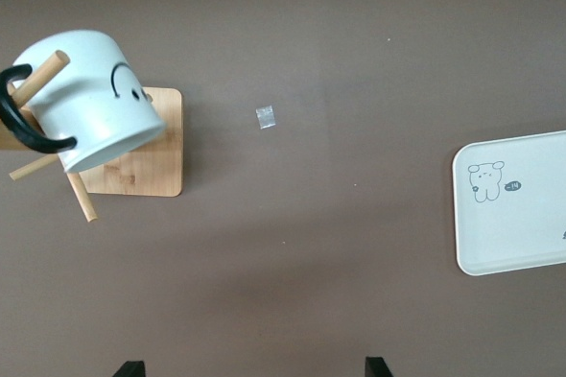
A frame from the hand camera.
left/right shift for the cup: Left: 12.6 centimetres.
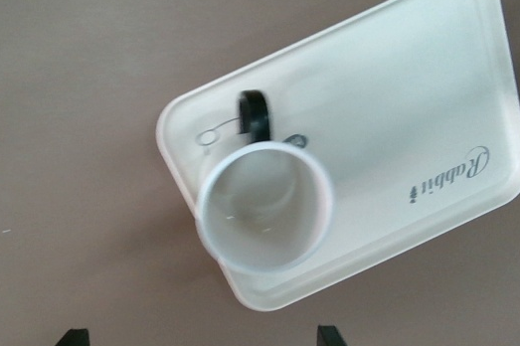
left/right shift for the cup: Right: 4.2 centimetres.
